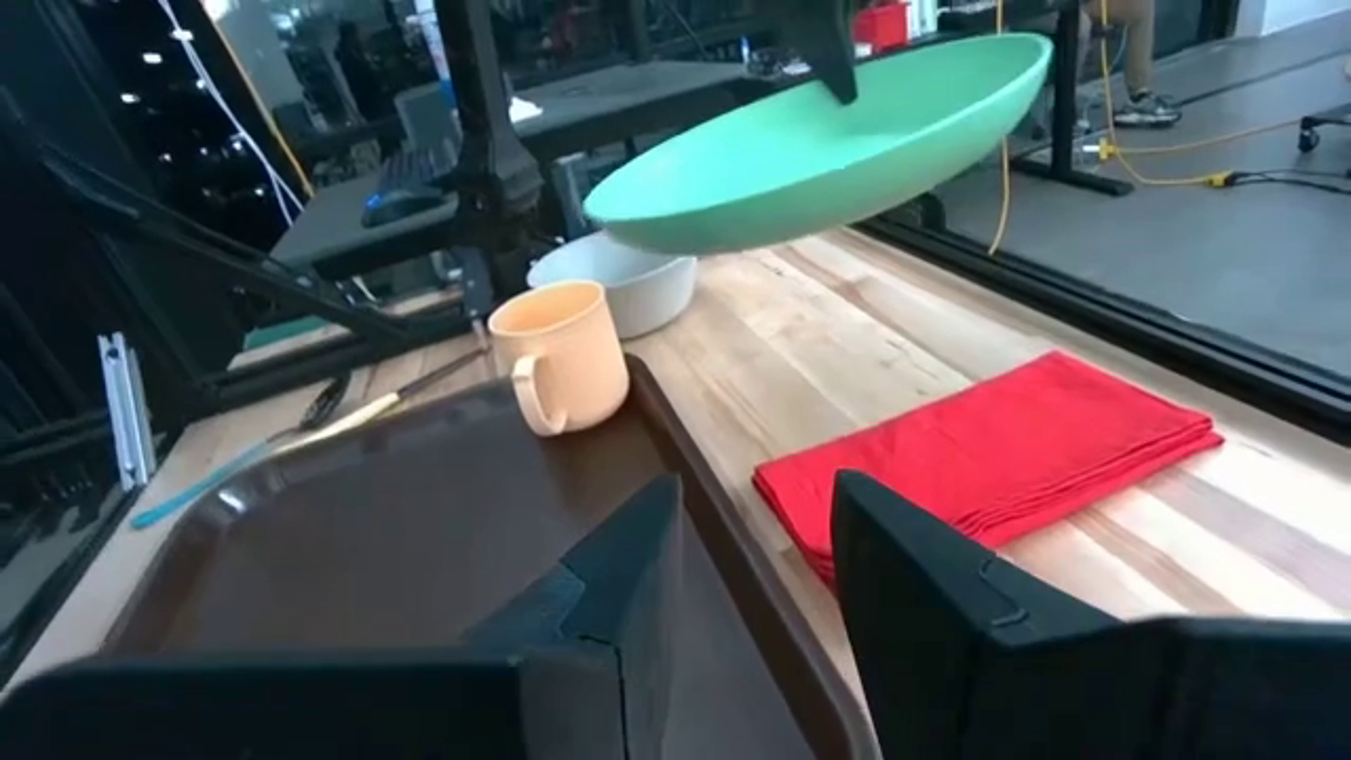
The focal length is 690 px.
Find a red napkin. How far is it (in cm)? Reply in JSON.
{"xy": [1005, 454], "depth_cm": 37.5}
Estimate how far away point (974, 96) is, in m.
0.38
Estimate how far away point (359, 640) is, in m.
0.37
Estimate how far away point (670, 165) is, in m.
0.45
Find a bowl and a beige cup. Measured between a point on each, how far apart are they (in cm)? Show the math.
Bowl: at (809, 144), depth ~ 45.9 cm
Beige cup: at (564, 387), depth ~ 47.6 cm
Difference in the image plane ~ 23.4 cm
Depth difference = 47.6 - 45.9 = 1.7 cm
Straight-line distance = sqrt(difference in the image plane**2 + depth difference**2) = sqrt(23.4**2 + 1.7**2) = 23.5 cm
